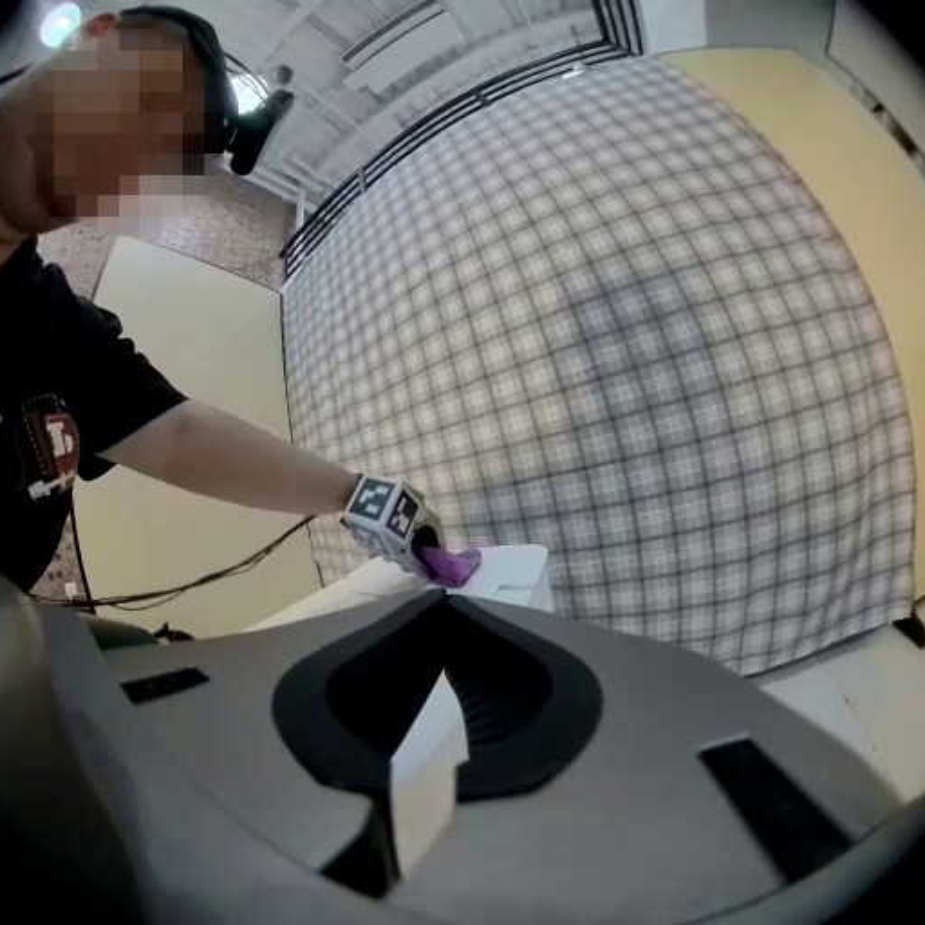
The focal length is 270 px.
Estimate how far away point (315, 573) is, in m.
1.095
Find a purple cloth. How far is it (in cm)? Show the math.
Position in the image: (448, 566)
Opposite edges: (424, 567), (475, 569)
Size in pixels = √((475 - 424)² + (569 - 567)²) = 51 px
True size ≈ 8.0 cm
Distance = focal length × true size / size in pixels = 270 × 8.0 / 51 = 42.4 cm
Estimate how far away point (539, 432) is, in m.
0.564
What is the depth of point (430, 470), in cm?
70.7
